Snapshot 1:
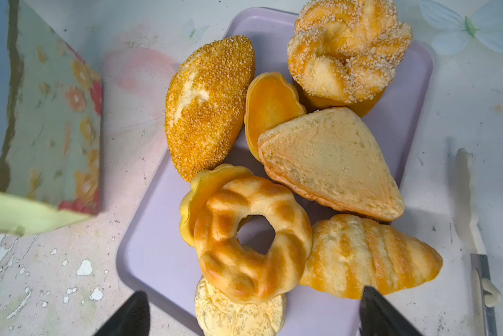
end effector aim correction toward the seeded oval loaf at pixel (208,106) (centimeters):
4.1 to the left, then 0.1 up
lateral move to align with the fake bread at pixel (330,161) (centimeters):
8.1 to the right
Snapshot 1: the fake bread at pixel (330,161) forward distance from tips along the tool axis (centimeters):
16.3
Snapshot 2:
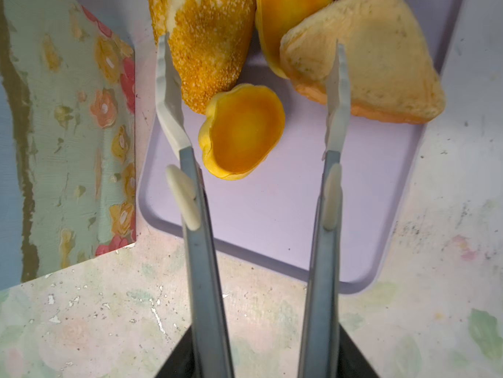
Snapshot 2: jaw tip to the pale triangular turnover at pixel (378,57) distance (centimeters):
21.3
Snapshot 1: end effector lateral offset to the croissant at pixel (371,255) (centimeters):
10.4 to the right
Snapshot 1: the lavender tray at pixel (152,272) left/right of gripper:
left
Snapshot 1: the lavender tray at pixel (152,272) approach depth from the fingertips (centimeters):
15.4
